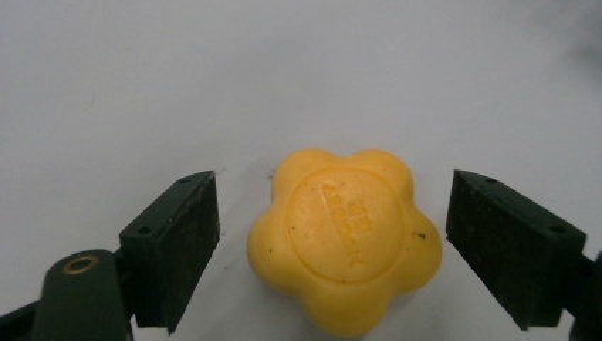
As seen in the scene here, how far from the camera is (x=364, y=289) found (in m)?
0.09

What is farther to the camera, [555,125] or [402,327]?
[555,125]

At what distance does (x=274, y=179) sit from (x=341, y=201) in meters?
0.03

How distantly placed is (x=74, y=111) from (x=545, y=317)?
0.660 ft

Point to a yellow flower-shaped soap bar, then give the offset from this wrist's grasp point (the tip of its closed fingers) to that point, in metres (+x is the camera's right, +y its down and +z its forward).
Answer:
(345,239), offset (0.004, 0.014, -0.017)

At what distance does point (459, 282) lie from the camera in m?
0.12

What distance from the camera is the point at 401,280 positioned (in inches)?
3.77

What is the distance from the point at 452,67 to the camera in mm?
169

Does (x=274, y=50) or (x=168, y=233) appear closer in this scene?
(x=168, y=233)

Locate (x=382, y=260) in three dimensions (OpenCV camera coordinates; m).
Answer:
(0.025, 0.028, 0.095)

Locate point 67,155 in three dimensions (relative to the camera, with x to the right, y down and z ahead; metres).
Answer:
(-0.112, -0.007, 0.147)

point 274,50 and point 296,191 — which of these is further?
point 274,50

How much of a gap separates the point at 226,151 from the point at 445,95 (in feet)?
0.38

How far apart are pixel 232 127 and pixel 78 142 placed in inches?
2.95

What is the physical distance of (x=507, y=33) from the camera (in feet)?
0.59

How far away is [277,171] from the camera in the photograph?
0.370ft

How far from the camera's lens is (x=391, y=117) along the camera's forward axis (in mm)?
156

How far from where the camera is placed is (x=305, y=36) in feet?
0.58
